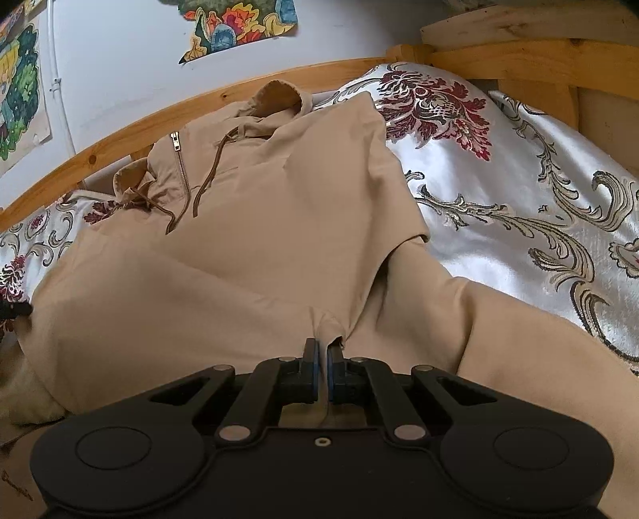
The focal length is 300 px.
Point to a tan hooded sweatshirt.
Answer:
[255,248]

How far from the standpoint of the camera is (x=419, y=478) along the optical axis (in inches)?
1.65

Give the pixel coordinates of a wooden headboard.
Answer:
(538, 60)

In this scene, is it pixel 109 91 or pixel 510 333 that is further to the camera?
pixel 109 91

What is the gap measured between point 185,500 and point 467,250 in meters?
0.183

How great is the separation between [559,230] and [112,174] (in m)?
0.676

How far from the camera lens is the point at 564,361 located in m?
0.074

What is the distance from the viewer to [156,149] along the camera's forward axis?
0.371 m

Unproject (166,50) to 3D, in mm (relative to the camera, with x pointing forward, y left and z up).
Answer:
(398, 307, 440)

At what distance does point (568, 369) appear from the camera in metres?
0.070

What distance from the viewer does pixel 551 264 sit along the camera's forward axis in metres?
0.138

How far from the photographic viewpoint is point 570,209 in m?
0.177

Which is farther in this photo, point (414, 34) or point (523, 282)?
point (414, 34)

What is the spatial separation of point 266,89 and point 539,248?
0.392m

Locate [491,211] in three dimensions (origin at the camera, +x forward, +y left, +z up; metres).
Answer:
(0.203, -0.130, 0.050)

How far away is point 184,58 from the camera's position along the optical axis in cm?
41.7

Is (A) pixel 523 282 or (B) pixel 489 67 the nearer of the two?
(A) pixel 523 282

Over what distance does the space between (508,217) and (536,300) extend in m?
0.100

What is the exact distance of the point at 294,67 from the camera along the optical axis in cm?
42.3
